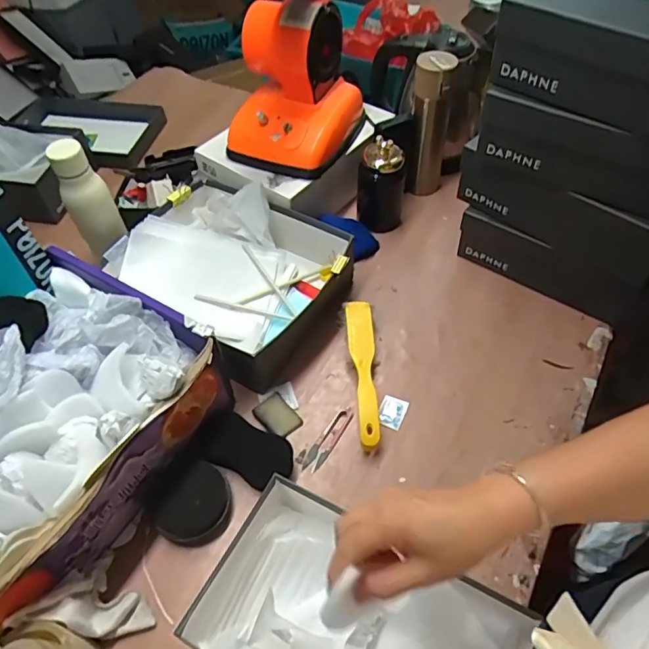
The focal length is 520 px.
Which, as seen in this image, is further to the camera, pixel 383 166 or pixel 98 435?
pixel 383 166

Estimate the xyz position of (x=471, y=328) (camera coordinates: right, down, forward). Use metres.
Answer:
(0.219, 0.006, 0.782)

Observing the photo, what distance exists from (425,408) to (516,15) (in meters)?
0.496

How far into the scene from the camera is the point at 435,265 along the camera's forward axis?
2.837 feet

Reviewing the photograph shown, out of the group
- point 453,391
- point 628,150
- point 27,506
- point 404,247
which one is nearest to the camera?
point 27,506

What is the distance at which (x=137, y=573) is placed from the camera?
59.4 centimetres

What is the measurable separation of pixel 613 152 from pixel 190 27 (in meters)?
2.355

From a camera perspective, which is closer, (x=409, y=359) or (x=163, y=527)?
(x=163, y=527)

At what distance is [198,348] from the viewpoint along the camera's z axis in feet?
2.143

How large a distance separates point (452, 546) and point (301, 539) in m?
0.244

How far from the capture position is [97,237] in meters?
0.799

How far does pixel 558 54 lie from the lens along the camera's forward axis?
553mm

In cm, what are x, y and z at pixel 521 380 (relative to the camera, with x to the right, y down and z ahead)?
(27.3, 7.7, 72.7)

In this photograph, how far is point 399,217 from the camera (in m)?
0.920

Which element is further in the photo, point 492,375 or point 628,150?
point 492,375

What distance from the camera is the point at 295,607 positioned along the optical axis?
1.843ft

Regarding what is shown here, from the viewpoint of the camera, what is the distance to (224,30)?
2.467 meters

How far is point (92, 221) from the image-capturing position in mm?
781

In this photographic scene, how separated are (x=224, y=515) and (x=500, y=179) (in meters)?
0.573

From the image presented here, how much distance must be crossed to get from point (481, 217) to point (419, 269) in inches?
4.98

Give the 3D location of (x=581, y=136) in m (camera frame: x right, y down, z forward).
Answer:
(0.301, -0.220, 0.615)

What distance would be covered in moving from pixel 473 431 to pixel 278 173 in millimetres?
487

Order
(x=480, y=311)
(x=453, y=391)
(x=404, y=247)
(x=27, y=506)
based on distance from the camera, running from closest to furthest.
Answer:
(x=27, y=506) → (x=453, y=391) → (x=480, y=311) → (x=404, y=247)
